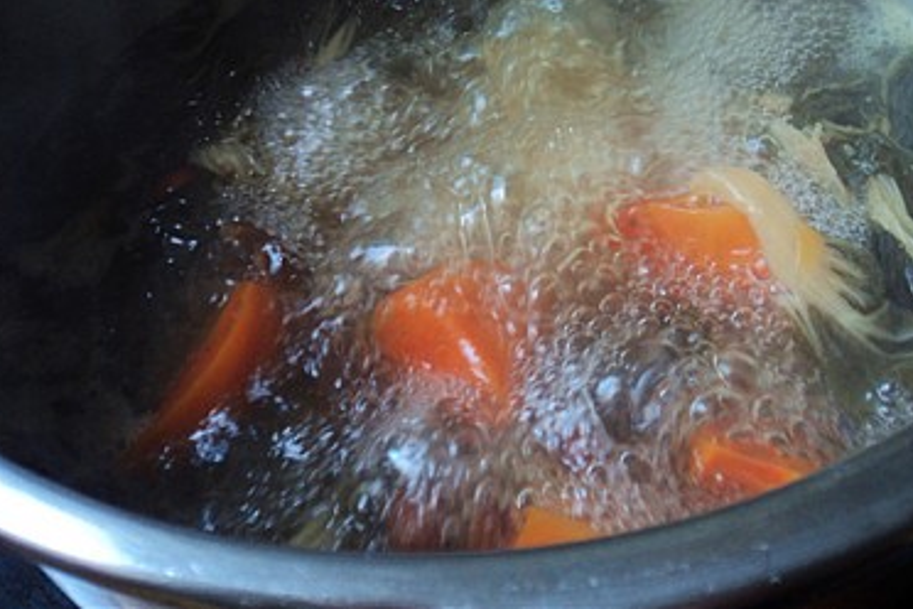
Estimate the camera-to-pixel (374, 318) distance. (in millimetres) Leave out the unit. 359
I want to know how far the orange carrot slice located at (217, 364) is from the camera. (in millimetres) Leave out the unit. 356
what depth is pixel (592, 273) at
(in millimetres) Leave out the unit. 362
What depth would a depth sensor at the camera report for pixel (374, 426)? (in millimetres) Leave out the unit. 341
